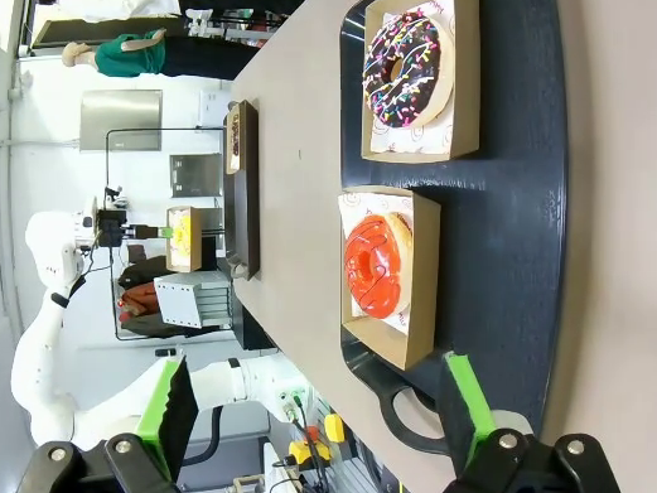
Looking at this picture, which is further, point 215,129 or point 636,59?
point 215,129

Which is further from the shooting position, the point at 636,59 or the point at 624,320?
the point at 624,320

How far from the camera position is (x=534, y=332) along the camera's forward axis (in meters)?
0.27

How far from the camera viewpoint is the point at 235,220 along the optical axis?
115.7 centimetres

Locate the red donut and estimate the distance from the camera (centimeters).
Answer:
(378,266), 39.0 centimeters

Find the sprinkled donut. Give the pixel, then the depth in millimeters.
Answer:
[411,66], 315 millimeters

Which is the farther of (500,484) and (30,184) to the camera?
(30,184)

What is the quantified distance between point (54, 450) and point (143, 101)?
176.42 inches

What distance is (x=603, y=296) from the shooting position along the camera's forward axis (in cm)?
22.7

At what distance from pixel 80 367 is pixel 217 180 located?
90.77 inches

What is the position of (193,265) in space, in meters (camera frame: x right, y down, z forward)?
(-0.284, 0.040, 0.935)

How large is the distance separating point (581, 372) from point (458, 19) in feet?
0.79

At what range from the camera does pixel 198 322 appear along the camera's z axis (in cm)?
215.9

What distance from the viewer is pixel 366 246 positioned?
40.5cm

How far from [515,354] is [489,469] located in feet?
0.76

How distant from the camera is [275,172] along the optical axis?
0.81m

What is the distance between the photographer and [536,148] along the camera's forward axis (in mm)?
263

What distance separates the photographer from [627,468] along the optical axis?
0.20 metres

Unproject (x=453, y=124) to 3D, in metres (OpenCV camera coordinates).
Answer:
(0.084, -0.081, 0.292)
